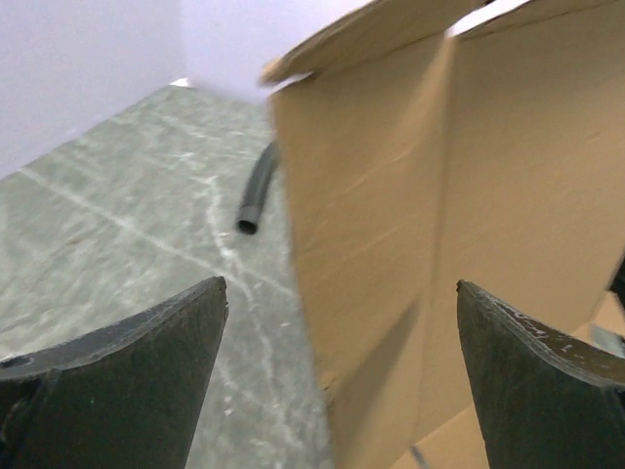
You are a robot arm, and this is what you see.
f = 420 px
(1) The box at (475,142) - right of the hand or not?
[a] Yes [b] No
Solution: a
(2) Along the direction of approach, how far does the box lie ahead of the tips?
[a] 6.4 centimetres [b] 3.9 centimetres [c] 10.7 centimetres [d] 17.7 centimetres
Solution: b
